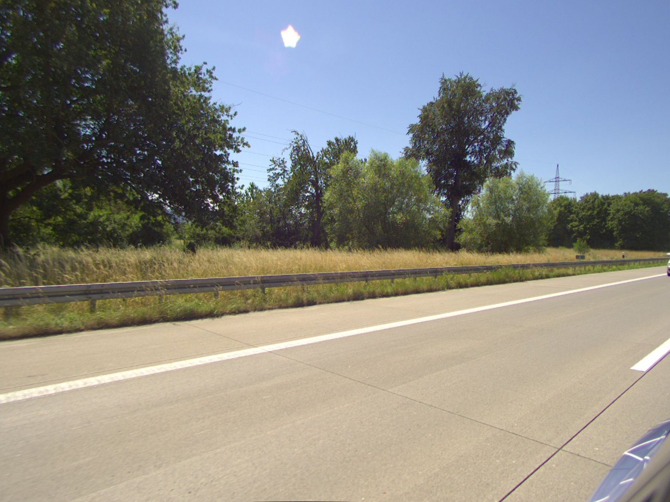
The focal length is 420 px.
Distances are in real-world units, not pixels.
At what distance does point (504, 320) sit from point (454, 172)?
46888 millimetres

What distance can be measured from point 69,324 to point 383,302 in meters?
7.25

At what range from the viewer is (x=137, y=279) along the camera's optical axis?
29.4ft

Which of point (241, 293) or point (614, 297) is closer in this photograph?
point (241, 293)

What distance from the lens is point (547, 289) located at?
1516 centimetres

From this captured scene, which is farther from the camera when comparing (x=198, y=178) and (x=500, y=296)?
(x=198, y=178)

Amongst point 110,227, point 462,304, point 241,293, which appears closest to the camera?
point 241,293

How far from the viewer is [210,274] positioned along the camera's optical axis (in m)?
11.1

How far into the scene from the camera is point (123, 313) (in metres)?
7.53

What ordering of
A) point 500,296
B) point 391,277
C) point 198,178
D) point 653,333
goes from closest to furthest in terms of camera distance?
point 653,333 < point 500,296 < point 391,277 < point 198,178

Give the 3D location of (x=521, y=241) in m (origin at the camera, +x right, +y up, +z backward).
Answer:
(16.91, 0.84, -39.24)

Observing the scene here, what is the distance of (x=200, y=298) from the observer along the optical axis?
9.13 metres

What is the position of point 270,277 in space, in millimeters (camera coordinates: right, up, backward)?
(-1677, -668, -10607)

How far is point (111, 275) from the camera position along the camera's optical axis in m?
9.05

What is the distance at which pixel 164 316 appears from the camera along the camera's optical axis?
808 centimetres

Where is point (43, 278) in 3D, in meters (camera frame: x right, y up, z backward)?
(-5.46, -0.51, -7.42)

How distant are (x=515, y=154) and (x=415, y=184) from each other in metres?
29.2

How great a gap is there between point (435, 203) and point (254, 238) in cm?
1995

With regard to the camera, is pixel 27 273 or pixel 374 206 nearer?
pixel 27 273

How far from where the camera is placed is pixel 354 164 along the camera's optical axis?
34.5 m

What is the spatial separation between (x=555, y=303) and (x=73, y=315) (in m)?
11.2

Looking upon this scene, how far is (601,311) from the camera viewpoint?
10.0 metres

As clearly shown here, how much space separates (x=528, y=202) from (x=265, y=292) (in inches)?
1386
